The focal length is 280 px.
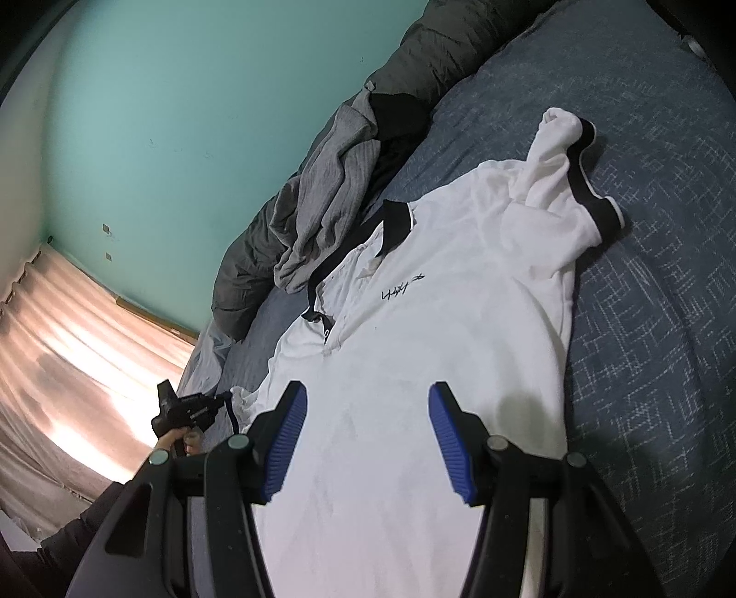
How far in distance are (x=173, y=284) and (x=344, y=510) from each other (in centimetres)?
184.4

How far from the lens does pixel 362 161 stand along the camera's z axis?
54.7cm

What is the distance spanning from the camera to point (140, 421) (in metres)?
1.332

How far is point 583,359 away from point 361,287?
28.7cm

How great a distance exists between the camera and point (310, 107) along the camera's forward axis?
0.825m

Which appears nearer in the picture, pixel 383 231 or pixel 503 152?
pixel 503 152

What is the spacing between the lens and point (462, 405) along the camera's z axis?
0.167 meters

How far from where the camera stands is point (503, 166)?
0.218 meters

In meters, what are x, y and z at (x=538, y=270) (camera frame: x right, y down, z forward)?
(0.108, -0.027, 0.154)

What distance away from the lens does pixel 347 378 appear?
0.986 feet

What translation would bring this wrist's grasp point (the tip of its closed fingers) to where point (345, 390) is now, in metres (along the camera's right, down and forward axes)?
(-0.025, 0.046, 0.164)

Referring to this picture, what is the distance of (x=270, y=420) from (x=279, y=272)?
688mm

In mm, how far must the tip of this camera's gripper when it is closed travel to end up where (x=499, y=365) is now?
85

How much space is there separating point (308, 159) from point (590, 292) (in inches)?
30.30

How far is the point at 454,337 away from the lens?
20.2 centimetres

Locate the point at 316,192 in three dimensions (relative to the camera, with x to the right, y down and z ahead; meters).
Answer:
(-0.119, -0.279, 0.602)

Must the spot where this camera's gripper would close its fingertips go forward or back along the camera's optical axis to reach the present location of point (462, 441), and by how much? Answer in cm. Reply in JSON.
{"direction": "back", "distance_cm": 4.6}

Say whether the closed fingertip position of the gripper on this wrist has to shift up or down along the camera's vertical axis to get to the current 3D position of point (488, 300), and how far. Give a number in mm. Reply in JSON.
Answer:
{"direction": "up", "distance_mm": 45}

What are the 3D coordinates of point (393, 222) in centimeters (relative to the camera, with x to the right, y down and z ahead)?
(3.5, -12.7, 38.1)

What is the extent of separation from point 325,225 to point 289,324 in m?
0.242

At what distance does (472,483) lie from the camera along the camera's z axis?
0.068m

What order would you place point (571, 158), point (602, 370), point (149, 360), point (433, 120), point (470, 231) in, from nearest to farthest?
point (602, 370), point (571, 158), point (470, 231), point (433, 120), point (149, 360)

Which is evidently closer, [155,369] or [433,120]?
[433,120]

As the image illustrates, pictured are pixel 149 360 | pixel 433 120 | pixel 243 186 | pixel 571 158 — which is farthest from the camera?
pixel 149 360

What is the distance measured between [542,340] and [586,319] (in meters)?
0.031

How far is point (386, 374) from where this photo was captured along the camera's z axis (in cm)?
25.0

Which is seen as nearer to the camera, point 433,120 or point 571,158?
point 571,158
